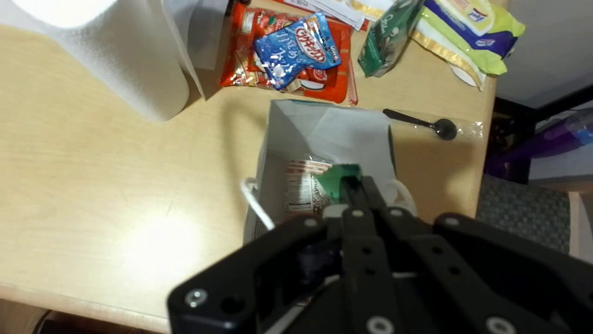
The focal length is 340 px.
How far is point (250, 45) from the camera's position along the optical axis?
531mm

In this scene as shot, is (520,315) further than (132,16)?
No

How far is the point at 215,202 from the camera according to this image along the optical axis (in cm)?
52.3

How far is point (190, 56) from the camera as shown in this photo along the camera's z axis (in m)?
0.524

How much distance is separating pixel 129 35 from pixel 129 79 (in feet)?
0.228

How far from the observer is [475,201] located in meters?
0.589

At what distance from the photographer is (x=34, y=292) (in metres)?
0.473

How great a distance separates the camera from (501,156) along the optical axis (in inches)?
55.72

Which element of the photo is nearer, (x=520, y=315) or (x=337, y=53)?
(x=520, y=315)

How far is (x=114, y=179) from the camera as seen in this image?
0.510 m

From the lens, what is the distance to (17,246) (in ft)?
1.569

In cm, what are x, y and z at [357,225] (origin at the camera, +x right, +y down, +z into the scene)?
(2.1, 2.0, 12.0)

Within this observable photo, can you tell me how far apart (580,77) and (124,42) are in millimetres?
1392

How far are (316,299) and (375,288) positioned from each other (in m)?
0.017

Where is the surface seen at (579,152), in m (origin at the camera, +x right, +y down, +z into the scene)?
(0.966, -0.053, 1.169)

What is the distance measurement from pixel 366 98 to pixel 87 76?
0.447 meters

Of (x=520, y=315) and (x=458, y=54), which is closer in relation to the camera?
(x=520, y=315)
